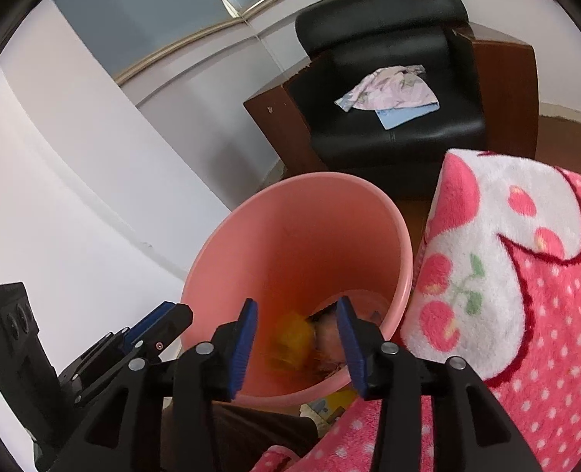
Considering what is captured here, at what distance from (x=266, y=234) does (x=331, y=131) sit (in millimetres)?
530

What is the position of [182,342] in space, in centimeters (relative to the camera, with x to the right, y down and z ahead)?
(-10.2, 9.8, 18.8)

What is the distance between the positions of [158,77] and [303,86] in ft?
2.092

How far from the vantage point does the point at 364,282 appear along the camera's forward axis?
0.320 meters

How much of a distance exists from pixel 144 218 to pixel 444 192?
762 mm

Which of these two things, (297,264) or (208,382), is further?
(297,264)

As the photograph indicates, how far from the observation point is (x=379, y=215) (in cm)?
18.4

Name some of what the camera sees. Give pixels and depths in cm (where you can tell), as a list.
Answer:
- pink dotted blanket (526,297)
- clear plastic wad (328,331)
- yellow wrapper (293,335)
- bucket (295,227): 29.1 cm

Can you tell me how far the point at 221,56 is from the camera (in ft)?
3.120

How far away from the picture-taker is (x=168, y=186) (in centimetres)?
69.0

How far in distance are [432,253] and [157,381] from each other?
0.600 feet

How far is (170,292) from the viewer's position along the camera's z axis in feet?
2.725

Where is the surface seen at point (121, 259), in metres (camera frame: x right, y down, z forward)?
(-0.594, 0.076, 0.669)

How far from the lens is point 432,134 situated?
1.584ft

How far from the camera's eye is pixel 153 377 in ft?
0.205

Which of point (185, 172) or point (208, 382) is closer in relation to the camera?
point (208, 382)

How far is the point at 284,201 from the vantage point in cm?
27.3
